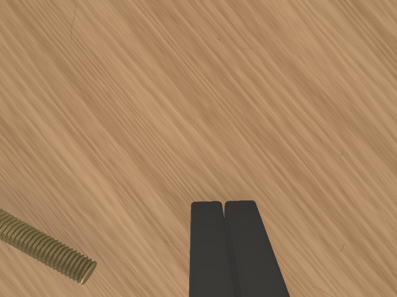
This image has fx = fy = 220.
The distance between the lens and the point at (130,68) is 9.8 cm.
Seen from the camera, the bolt located at (45,248) lies at a depth of 9.2 cm.
From the lens, the point at (10,133) is about 10.3 cm away.
The distance from the camera to the point at (114,13) is 9.7 cm.
Judging by eye, the point at (44,56) is 10.0 cm from the camera.
The distance from the camera to the point at (169,97) comes out to 9.7 cm.
In camera coordinates, the point at (264,55) has a depth of 9.3 cm.
